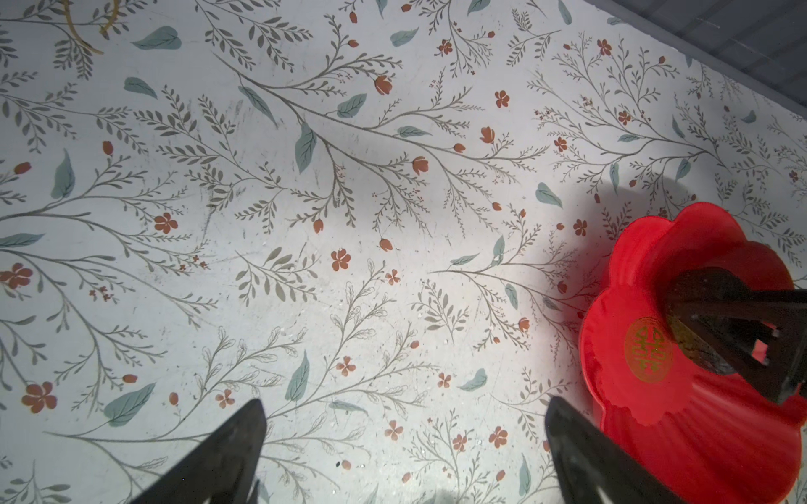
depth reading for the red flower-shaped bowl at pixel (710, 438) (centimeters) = 26.9
